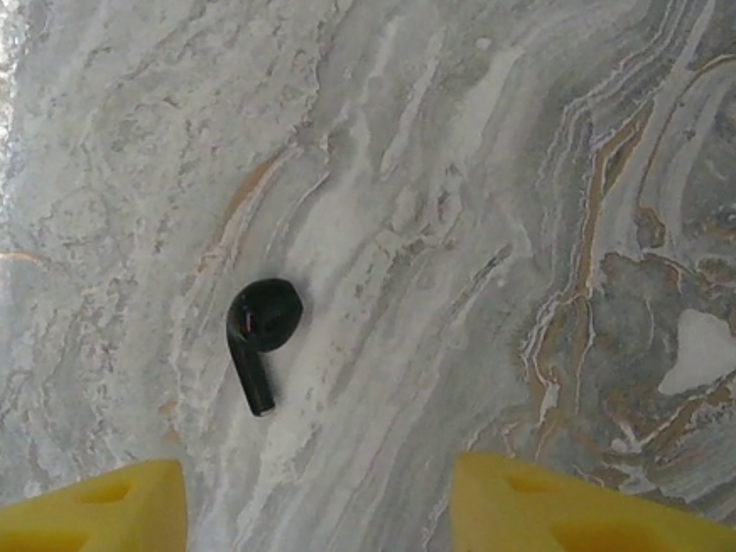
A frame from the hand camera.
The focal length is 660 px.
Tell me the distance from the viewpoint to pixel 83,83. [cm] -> 13.5
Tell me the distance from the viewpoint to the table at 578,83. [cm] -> 14.4
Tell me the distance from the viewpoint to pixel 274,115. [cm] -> 14.0
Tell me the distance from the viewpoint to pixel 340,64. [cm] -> 13.8
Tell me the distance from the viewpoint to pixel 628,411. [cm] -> 16.7
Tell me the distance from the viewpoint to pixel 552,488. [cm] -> 8.1
